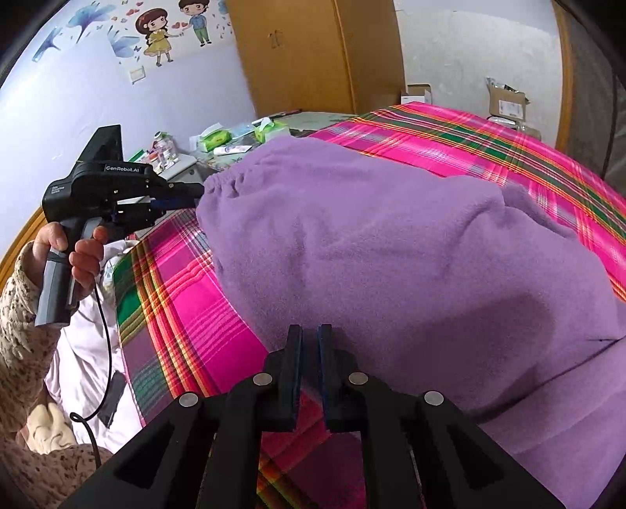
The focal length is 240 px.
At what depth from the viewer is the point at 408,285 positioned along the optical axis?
4.84 inches

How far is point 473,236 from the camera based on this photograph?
0.379 feet

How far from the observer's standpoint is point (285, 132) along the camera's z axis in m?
0.739

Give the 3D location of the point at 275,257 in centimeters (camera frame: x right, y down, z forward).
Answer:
(-2.4, -0.6, 15.6)

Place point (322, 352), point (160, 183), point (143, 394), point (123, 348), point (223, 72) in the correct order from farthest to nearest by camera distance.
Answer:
point (223, 72) > point (160, 183) > point (123, 348) > point (143, 394) > point (322, 352)

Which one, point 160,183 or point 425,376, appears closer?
point 425,376

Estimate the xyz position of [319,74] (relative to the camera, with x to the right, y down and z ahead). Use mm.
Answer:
(32, -913, 876)

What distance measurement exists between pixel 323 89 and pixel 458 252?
1.169m

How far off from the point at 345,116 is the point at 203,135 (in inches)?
24.20

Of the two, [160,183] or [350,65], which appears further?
[350,65]

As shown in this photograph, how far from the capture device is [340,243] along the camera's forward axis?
0.152 m

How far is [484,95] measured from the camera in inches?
30.30

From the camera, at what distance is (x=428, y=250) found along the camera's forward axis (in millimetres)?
124

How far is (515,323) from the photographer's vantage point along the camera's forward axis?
87 mm

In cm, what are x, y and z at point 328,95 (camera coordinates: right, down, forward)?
(7.5, -82.3, 94.0)

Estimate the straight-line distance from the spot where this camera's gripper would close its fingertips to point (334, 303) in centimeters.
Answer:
2.1

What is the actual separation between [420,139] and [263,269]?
30.7cm

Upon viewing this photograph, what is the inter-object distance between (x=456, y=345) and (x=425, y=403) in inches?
2.13

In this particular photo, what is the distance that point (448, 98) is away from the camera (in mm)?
949

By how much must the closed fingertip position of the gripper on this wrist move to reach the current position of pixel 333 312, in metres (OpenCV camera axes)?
(0.011, -0.012, 0.001)

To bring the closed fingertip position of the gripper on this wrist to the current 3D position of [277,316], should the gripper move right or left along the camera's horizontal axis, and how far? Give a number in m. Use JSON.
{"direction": "left", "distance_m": 0.021}

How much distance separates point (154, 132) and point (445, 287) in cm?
152.7

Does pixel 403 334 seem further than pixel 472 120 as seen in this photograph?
No

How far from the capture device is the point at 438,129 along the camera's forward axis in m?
0.334

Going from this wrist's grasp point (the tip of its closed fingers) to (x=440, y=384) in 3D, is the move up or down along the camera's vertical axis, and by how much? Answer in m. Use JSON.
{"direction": "down", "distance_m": 0.022}

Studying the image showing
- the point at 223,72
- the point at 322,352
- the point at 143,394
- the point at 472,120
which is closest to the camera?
the point at 322,352

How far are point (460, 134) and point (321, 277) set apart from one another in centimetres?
38.4
